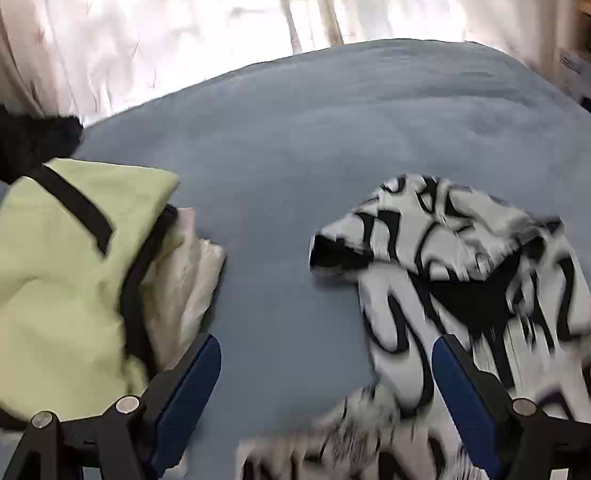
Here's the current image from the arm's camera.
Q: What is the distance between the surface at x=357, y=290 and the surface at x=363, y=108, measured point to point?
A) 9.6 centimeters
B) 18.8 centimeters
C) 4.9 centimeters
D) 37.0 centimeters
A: D
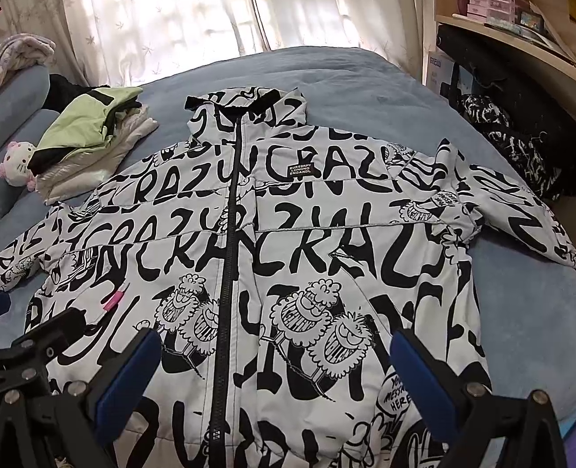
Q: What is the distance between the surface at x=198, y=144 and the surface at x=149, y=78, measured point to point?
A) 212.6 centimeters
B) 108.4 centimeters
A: B
